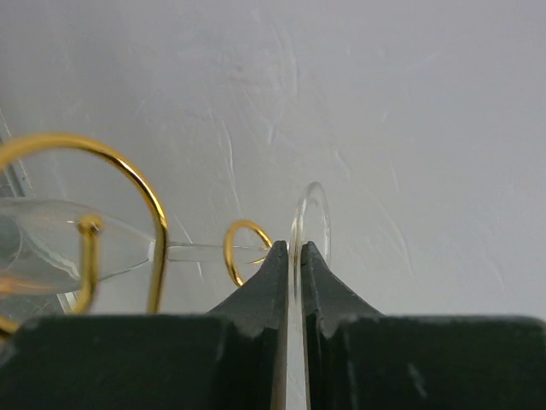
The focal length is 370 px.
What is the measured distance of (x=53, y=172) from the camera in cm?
44.0

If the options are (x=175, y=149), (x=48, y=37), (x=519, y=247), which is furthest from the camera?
(x=48, y=37)

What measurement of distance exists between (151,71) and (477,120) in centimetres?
29.4

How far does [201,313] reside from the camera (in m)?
0.392

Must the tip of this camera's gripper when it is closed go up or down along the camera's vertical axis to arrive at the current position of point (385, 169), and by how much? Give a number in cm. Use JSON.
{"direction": "up", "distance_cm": 4.6}

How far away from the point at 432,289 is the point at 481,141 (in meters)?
0.127

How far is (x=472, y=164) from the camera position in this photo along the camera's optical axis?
270 mm

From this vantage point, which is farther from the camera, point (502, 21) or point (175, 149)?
point (175, 149)

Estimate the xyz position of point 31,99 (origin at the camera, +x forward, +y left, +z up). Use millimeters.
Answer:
(429, 267, 118)

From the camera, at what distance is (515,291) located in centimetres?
27.8

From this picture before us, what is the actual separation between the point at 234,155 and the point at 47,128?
9.28 inches

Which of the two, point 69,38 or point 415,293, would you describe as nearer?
point 415,293

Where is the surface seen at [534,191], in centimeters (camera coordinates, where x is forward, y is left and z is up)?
(25.7, -19.3, 1.0)

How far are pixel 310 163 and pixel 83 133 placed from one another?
0.850 feet

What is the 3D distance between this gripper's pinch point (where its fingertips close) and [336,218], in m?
0.182

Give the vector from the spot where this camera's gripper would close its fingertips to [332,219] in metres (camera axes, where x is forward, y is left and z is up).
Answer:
(0.177, -0.044, 0.004)

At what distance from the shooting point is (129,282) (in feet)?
1.484

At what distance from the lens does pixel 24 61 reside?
418mm

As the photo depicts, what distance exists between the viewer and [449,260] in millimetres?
293

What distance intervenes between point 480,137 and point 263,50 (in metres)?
0.189

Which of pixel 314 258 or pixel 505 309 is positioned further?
pixel 505 309

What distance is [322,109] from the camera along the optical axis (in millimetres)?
307

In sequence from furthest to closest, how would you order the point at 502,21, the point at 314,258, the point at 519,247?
the point at 519,247 → the point at 502,21 → the point at 314,258

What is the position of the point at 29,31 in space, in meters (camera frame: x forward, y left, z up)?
(0.405, 0.255, 0.183)

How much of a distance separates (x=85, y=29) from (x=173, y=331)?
1.417 feet

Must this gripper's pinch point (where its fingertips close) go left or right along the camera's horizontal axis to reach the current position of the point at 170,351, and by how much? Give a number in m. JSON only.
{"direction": "left", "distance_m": 0.018}

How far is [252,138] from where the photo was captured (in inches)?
13.35
